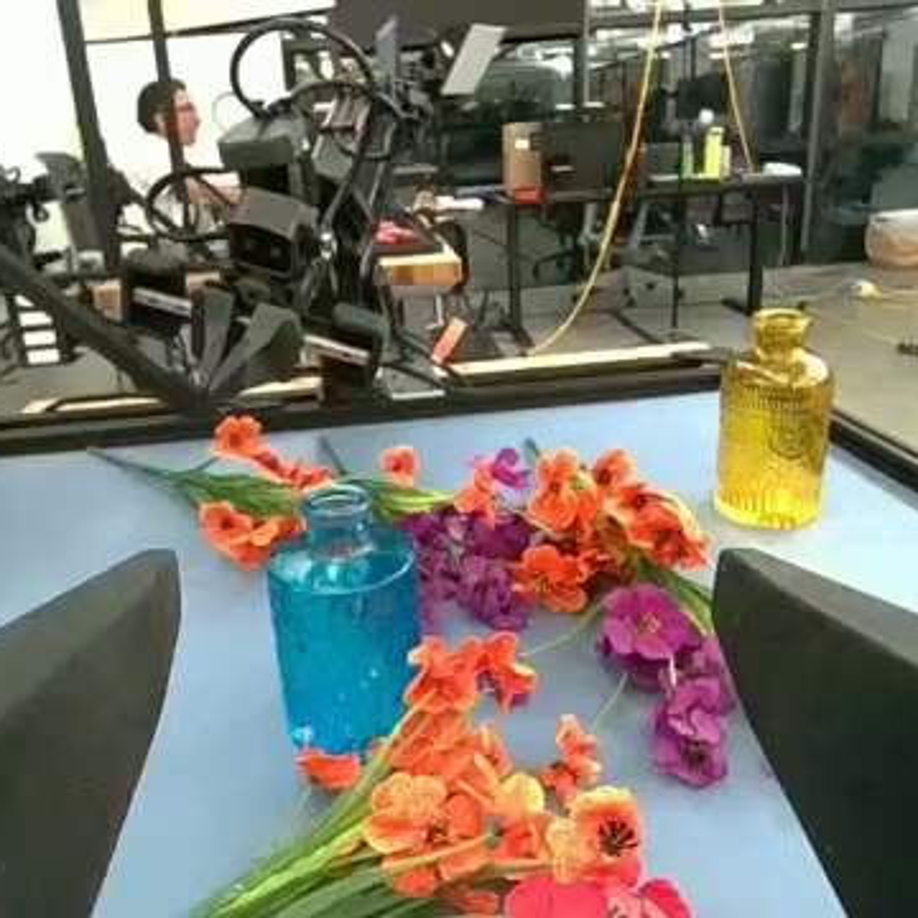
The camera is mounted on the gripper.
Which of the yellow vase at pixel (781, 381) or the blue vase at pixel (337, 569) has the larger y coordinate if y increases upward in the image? The yellow vase
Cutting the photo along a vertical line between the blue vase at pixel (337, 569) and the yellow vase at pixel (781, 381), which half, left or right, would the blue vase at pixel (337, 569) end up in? Left
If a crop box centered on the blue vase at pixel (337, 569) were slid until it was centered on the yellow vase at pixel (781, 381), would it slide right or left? Right
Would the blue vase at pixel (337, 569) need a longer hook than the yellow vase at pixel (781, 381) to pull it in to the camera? No
